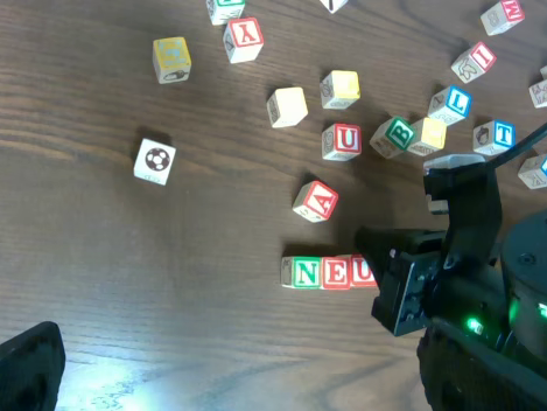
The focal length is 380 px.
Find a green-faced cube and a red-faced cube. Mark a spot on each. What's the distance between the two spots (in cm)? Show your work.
Green-faced cube: at (392, 139), depth: about 40.3 cm
Red-faced cube: at (317, 199), depth: about 37.2 cm
Gap across the image: about 10.8 cm
Depth gap = 40.3 - 37.2 = 3.1 cm
Total distance = sqrt(gap across the image^2 + depth gap^2) = sqrt(10.8^2 + 3.1^2) = 11.2 cm
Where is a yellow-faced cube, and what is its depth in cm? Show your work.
Location: (172, 58)
Edges: (168, 39), (175, 80)
Apparent size = sqrt((175 - 168)^2 + (80 - 39)^2) = 42 px
True size: about 3.8 cm
Distance = focal length * true size / apparent size = 380 * 3.8 / 42 = 34.4 cm
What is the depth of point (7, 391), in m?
0.078
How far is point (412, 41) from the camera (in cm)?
46.8
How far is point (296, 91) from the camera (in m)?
0.382
